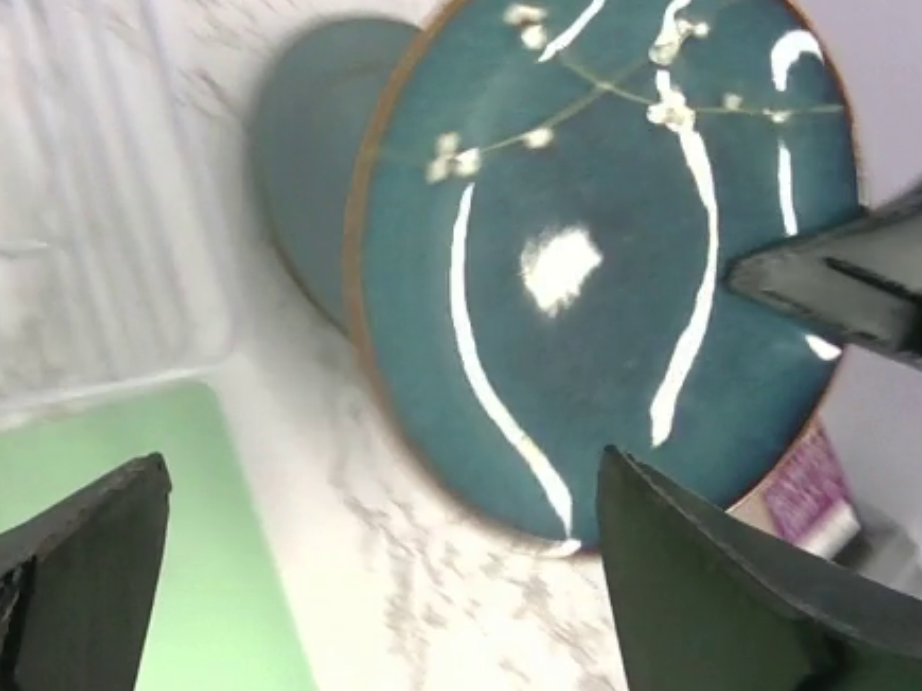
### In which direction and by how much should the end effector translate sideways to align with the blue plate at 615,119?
8.1 cm right

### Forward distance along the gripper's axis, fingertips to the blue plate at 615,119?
17.3 cm

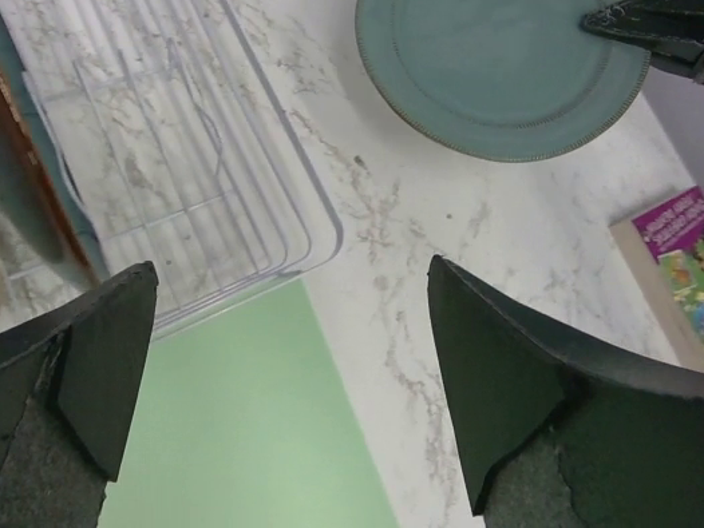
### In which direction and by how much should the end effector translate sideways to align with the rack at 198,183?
7.4 cm left

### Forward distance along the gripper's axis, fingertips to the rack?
19.3 cm

